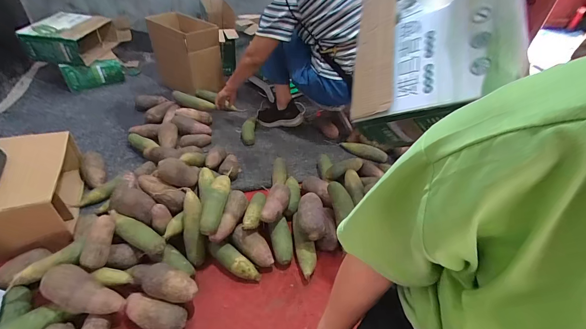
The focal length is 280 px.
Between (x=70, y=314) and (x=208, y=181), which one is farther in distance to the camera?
(x=208, y=181)

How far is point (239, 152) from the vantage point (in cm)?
119.4

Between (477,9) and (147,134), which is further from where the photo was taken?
(147,134)

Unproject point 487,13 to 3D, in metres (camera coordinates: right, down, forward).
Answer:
(0.303, -0.235, 0.438)

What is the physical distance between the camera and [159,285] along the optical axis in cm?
64.9

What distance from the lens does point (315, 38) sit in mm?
1016

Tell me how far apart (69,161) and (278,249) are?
0.864 m

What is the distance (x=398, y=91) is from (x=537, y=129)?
37.4 centimetres

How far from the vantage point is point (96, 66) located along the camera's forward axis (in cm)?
156.0

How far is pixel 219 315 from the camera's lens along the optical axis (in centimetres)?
68.8

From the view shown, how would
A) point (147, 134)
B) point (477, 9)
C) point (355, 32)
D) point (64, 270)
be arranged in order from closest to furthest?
1. point (477, 9)
2. point (64, 270)
3. point (355, 32)
4. point (147, 134)

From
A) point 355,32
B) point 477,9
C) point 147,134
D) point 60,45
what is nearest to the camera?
point 477,9

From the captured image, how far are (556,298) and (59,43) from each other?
1895 millimetres

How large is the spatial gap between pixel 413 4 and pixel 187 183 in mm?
751

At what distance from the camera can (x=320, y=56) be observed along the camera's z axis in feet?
3.395

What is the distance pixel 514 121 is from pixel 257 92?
58.95 inches

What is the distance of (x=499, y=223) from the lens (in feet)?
0.609

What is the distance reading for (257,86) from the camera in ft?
5.169

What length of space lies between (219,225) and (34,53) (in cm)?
147.3

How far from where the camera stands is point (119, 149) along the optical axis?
1.143 meters

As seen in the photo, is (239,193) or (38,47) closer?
(239,193)

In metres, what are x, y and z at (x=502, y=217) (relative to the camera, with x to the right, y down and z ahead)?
(0.135, 0.034, 0.182)

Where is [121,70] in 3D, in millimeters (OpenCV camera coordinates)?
(-992, -545, 1628)
